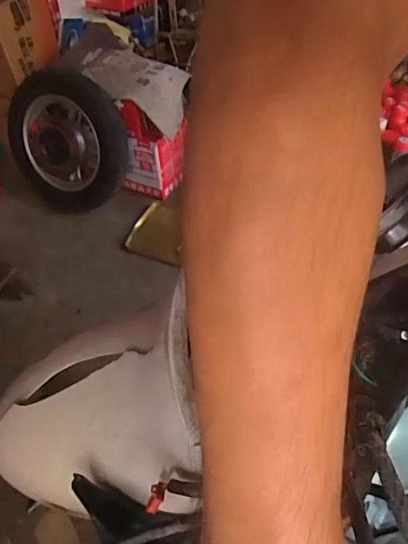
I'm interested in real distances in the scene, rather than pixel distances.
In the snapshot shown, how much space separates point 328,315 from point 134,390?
28.8cm

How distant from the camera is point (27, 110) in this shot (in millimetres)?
1381

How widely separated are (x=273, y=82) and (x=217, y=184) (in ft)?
0.112

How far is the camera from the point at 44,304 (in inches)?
47.56

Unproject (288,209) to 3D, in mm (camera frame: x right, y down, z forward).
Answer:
(25, -19, 135)

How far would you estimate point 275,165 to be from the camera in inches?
5.28

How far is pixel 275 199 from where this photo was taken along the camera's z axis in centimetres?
13.5

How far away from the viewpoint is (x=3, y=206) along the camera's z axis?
1433 mm

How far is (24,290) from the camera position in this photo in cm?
124.1

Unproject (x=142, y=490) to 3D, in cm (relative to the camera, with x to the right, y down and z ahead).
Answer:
(-5.2, 18.5, 39.2)

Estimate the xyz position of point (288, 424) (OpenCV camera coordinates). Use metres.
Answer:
(0.027, 0.048, 0.143)

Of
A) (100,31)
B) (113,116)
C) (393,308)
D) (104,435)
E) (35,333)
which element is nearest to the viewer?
(393,308)

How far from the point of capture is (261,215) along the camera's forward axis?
0.136 meters

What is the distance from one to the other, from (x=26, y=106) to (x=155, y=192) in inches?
18.13

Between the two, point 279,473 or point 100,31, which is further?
point 100,31

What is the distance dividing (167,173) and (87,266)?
1.316 ft

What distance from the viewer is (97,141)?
4.664 ft

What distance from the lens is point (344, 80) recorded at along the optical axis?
134 millimetres

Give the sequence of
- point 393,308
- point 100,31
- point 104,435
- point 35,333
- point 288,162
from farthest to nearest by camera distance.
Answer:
1. point 100,31
2. point 35,333
3. point 104,435
4. point 393,308
5. point 288,162

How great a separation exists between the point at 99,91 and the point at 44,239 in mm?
461

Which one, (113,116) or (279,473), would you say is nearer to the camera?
(279,473)

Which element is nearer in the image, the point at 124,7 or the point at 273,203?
the point at 273,203

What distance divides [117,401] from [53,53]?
5.086 feet
